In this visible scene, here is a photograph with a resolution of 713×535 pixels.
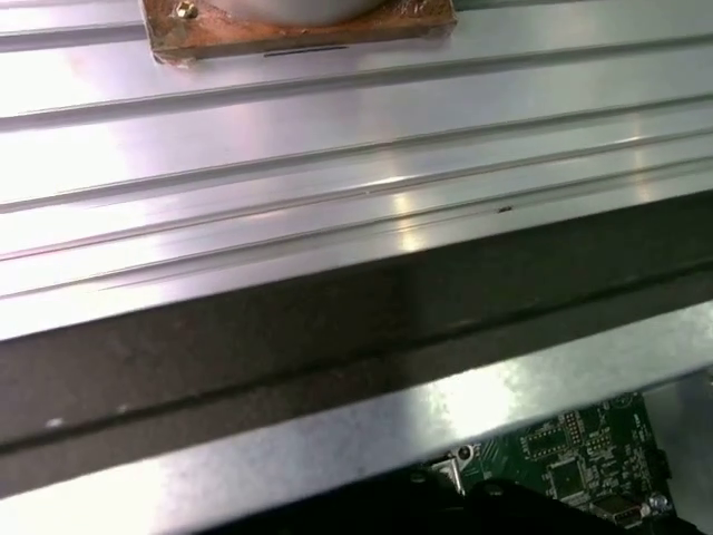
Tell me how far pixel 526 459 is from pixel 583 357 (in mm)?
178

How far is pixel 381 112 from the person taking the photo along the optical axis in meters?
0.232

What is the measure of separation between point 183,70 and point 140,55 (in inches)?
0.81

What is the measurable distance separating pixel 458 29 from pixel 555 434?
0.711ft

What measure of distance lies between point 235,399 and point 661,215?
0.153ft

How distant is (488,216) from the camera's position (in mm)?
235

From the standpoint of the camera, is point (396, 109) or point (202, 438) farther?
point (396, 109)

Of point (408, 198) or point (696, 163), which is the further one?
point (696, 163)

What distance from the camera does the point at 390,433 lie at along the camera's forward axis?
0.039 meters

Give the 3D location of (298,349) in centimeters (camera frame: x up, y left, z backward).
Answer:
(-0.7, 0.5, -3.8)

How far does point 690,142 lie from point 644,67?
54 millimetres

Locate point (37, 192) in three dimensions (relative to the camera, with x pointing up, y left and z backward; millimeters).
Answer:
(36, 141, -195)

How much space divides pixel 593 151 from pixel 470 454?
7.36 inches

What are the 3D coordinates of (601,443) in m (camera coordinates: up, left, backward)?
(-0.080, -0.115, -0.204)

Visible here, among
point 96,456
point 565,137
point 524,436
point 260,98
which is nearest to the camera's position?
point 96,456

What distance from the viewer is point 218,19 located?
0.211 meters

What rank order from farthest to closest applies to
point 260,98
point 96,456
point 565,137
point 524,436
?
point 565,137
point 260,98
point 524,436
point 96,456

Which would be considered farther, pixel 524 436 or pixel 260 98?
pixel 260 98

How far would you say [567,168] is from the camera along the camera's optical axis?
0.252 meters

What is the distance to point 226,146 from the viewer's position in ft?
0.704

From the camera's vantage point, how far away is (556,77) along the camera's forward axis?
253 mm

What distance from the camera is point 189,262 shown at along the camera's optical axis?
8.05 inches

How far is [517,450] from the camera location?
0.196m
